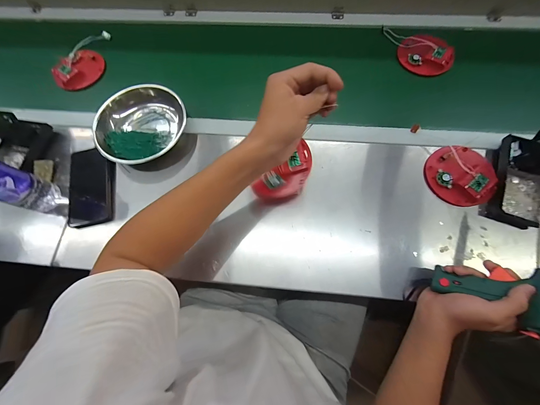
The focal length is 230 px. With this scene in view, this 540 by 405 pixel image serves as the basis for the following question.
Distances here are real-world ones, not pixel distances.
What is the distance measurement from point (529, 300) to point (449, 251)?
0.125 metres

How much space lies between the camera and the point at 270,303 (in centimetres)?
56.6

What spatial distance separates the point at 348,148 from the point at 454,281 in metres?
0.290

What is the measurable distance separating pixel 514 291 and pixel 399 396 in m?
0.215

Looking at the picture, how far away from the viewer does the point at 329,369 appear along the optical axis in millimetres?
465

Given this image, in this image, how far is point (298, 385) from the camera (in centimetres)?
34.9

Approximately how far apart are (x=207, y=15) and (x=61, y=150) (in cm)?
52.7

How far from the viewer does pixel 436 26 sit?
0.674 metres

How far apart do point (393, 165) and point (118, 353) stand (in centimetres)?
49.8

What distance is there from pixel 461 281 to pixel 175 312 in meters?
0.394

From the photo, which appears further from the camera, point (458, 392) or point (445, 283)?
point (458, 392)

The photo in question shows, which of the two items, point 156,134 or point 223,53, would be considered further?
point 223,53

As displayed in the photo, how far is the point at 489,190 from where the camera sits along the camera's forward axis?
42.2 centimetres

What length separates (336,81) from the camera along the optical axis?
27.2 centimetres

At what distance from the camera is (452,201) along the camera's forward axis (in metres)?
0.432

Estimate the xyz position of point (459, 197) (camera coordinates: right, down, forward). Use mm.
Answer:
(346, -8, 427)

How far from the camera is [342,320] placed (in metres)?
0.505

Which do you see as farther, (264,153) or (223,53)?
(223,53)

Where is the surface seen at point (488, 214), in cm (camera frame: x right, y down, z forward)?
(39.9, 2.2, 42.6)

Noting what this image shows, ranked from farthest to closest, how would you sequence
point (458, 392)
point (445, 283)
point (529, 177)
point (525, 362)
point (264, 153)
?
1. point (458, 392)
2. point (525, 362)
3. point (529, 177)
4. point (445, 283)
5. point (264, 153)

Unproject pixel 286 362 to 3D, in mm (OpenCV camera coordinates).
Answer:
(28, 261, 380)

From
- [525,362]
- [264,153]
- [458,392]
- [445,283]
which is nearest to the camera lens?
[264,153]

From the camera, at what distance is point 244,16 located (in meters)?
0.689
